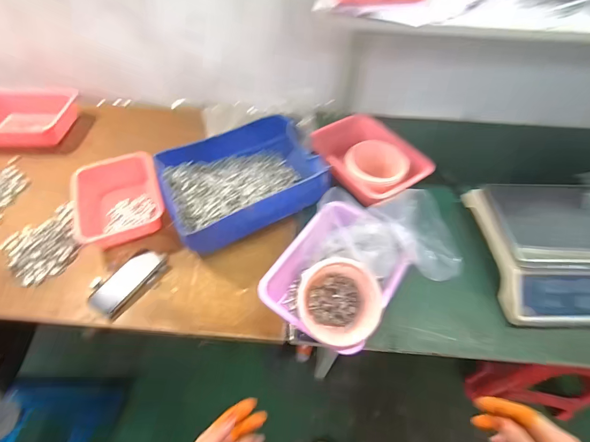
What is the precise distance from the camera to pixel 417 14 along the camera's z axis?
0.53 m

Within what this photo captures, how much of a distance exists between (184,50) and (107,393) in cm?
124.6

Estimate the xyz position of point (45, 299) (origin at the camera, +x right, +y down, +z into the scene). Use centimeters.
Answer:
(-54.4, 17.2, 66.9)

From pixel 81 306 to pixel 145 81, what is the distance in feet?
2.62

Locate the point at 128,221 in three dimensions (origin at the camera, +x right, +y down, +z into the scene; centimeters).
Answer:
(-43.3, 0.2, 79.6)

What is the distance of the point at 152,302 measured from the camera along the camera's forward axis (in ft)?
2.21

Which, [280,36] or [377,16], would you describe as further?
[280,36]

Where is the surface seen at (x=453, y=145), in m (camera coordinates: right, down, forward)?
(0.642, -0.305, 1.246)

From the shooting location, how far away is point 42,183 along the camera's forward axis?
891 millimetres

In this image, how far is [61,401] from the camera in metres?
1.05

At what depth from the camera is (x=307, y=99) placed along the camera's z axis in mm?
1063

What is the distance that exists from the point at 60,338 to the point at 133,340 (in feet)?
0.83

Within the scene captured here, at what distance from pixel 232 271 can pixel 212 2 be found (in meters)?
0.74

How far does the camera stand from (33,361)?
112.8 centimetres

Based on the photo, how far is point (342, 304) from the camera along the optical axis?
0.60 meters

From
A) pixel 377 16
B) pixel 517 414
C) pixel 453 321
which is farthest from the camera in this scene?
pixel 453 321

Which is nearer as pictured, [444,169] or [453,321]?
[453,321]

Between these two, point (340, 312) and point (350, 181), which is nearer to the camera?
point (340, 312)

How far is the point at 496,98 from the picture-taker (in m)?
1.19

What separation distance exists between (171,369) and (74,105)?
1.09 m

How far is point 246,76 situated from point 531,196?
38.26 inches

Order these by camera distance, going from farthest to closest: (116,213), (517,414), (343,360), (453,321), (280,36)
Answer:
(343,360) > (280,36) > (116,213) > (453,321) > (517,414)

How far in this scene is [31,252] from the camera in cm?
72.8
